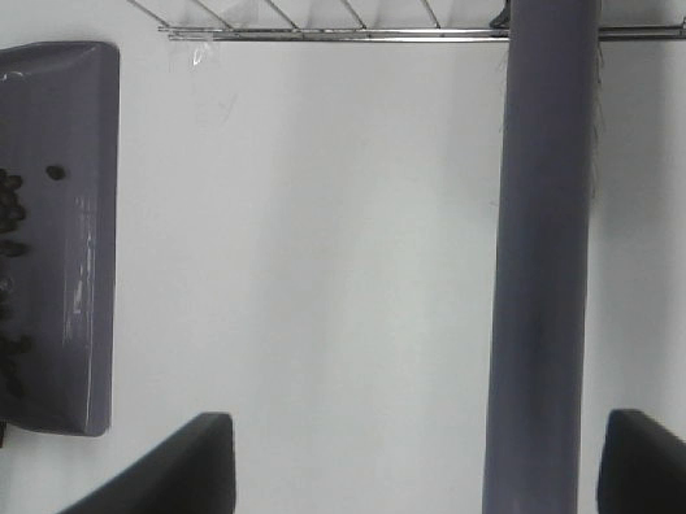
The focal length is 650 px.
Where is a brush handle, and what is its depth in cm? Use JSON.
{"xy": [541, 325], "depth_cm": 18.9}
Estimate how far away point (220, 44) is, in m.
0.348
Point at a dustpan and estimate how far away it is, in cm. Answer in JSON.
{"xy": [66, 194], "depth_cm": 37.6}
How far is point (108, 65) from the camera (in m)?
0.364
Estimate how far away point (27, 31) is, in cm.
37.6
